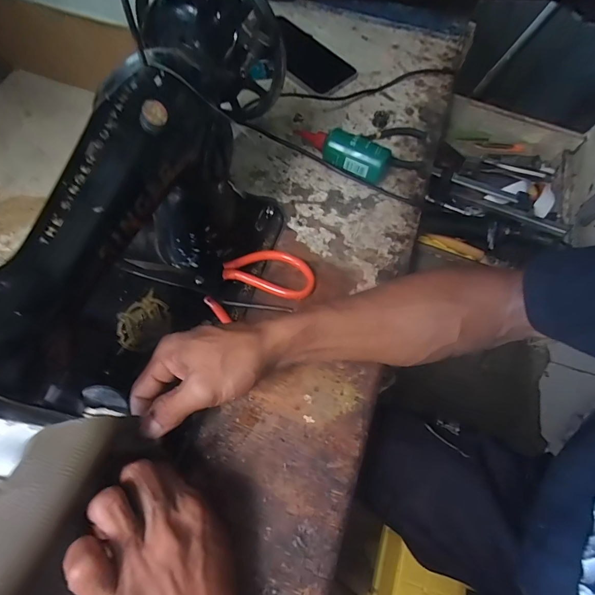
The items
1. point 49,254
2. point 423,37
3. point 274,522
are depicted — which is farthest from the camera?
point 423,37

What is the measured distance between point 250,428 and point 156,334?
0.437ft

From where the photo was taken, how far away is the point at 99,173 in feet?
0.746

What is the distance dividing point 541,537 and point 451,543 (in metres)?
0.194

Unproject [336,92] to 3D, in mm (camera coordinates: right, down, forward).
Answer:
(55, -288, 531)

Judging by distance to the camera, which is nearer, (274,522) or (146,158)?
(146,158)

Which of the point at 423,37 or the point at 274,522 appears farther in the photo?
the point at 423,37

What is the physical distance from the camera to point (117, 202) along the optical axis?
23.2 centimetres

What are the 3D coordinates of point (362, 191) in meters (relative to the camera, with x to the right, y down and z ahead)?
(0.079, -0.129, 0.454)

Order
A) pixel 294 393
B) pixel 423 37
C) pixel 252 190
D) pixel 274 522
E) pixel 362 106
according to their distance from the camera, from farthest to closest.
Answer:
pixel 423 37 > pixel 362 106 > pixel 252 190 > pixel 294 393 > pixel 274 522

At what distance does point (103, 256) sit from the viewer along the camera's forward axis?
0.752ft

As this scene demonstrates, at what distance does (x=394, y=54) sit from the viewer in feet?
1.858

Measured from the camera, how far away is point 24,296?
0.632 feet

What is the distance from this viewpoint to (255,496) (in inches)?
12.08

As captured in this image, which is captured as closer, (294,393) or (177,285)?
(294,393)

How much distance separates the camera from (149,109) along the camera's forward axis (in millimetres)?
231

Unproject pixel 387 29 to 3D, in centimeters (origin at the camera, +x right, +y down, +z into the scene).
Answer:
(13.9, -41.3, 58.5)

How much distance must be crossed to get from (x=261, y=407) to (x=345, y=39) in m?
0.535

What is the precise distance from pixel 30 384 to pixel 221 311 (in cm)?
19.5

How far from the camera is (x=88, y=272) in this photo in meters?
0.221

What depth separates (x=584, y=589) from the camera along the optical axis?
204 millimetres

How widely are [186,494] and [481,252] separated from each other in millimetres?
506

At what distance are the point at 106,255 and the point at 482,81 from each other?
5.051ft
